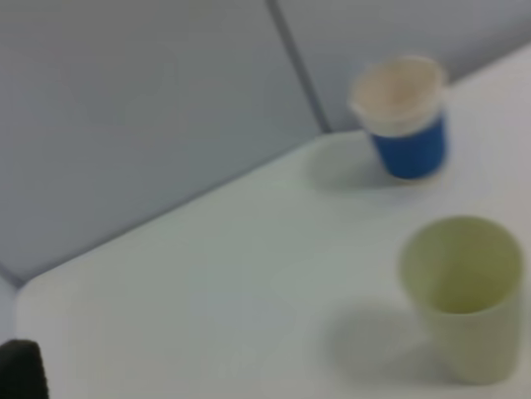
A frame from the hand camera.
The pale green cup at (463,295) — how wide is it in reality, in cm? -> 6.1 cm
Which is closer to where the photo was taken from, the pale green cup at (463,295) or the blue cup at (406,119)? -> The pale green cup
